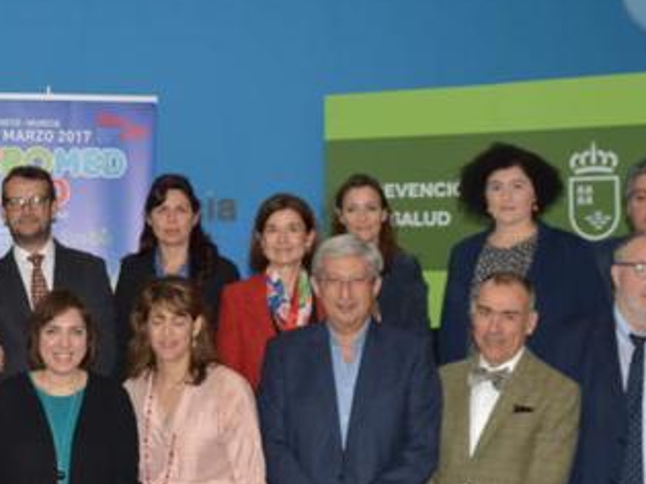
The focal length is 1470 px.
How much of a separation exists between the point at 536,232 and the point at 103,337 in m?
1.46

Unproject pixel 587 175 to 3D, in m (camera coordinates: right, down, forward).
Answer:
(1.24, -0.32, 7.25)

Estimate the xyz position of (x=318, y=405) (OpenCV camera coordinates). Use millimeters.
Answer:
(-16, 448, 4135)

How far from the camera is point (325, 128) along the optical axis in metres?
7.91

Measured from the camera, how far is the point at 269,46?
803 cm

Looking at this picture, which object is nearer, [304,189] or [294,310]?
[294,310]

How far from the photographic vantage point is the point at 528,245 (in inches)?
193

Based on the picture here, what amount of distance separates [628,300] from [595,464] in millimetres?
459

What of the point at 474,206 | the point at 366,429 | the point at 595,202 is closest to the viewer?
the point at 366,429

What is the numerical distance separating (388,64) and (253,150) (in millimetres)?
883

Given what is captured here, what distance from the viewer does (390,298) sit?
4.83 meters

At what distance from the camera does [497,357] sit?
4163 millimetres

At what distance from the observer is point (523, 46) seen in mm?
8281

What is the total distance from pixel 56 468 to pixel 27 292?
3.94 feet

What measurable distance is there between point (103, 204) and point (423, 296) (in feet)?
9.89

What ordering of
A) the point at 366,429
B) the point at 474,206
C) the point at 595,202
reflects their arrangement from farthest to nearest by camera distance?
1. the point at 595,202
2. the point at 474,206
3. the point at 366,429

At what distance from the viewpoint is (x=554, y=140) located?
7.21 meters

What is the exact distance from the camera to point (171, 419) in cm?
403

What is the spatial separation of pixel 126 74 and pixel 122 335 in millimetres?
3178

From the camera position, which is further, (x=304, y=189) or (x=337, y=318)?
(x=304, y=189)

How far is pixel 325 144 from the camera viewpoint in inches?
313

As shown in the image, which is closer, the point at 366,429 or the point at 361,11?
the point at 366,429

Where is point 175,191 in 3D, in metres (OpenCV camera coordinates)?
(-0.50, -0.17, 4.96)
